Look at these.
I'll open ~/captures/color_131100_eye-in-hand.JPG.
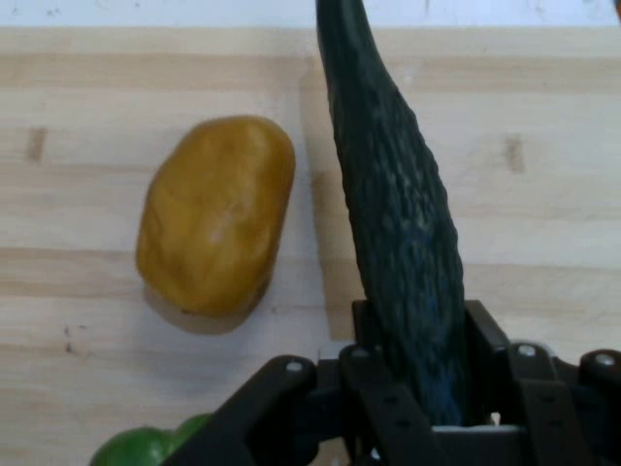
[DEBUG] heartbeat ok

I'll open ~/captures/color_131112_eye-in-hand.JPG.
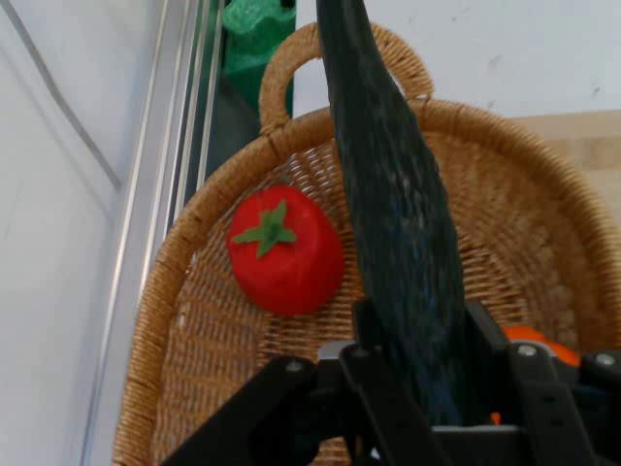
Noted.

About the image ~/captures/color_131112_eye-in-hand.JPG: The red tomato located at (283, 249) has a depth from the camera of 343 mm.
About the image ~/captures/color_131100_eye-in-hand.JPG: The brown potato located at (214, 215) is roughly 58 mm across.
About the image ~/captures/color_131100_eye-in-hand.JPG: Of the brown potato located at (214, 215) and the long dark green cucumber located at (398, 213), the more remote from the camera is the brown potato.
